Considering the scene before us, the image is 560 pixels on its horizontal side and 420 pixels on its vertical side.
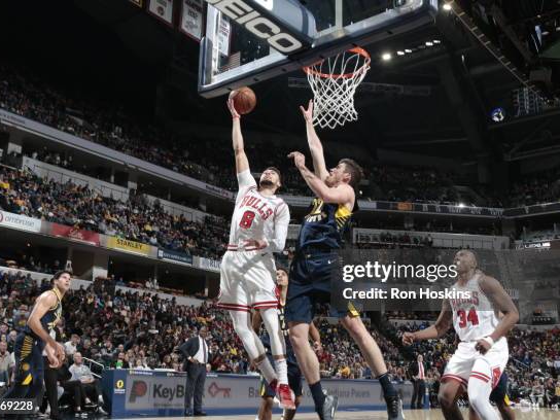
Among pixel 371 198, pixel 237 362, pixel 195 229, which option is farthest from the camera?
pixel 371 198

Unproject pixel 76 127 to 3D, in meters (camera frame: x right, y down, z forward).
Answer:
(-9.74, -3.97, 26.89)

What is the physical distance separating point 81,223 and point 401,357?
16253 mm

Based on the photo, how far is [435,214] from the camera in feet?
125

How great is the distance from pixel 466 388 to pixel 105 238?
21.2 metres

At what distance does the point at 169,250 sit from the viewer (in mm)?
27084

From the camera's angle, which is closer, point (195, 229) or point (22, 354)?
point (22, 354)

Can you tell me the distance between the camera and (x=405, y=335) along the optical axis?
505cm

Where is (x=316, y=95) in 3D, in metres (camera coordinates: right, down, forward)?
(0.61, -1.92, 9.43)

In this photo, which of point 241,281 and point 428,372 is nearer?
point 241,281

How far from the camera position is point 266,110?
39.8 meters

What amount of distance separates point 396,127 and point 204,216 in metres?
17.2

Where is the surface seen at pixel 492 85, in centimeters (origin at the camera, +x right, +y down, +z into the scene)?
(1384, -808, 3684)

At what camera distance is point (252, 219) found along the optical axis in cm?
513

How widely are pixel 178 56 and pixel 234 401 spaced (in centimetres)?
2525

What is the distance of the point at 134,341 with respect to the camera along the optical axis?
1663cm

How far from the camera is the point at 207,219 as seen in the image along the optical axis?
33.0m

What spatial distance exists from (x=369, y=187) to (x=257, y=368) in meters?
34.6

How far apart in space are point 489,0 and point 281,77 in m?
28.2

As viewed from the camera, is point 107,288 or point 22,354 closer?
point 22,354

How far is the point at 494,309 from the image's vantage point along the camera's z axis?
16.3ft

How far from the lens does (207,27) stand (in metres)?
7.74

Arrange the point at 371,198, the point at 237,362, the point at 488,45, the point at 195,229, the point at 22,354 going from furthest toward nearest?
the point at 371,198 > the point at 195,229 > the point at 237,362 > the point at 488,45 > the point at 22,354
